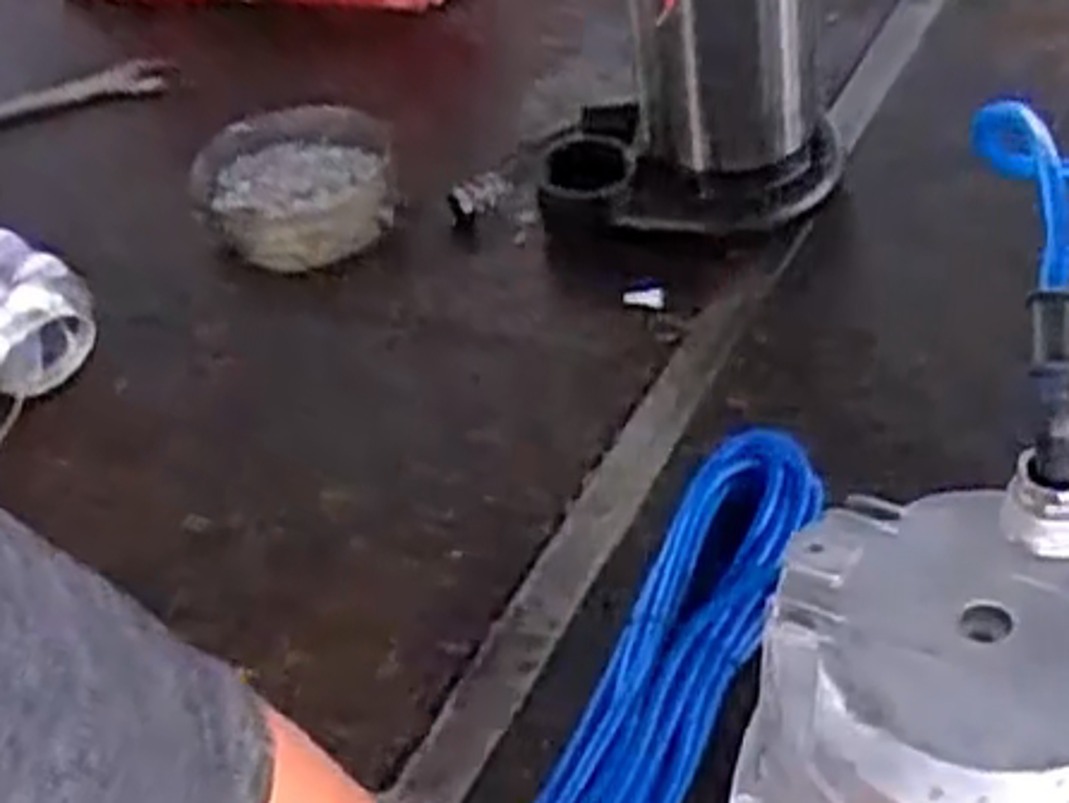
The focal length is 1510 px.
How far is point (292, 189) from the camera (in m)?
1.030
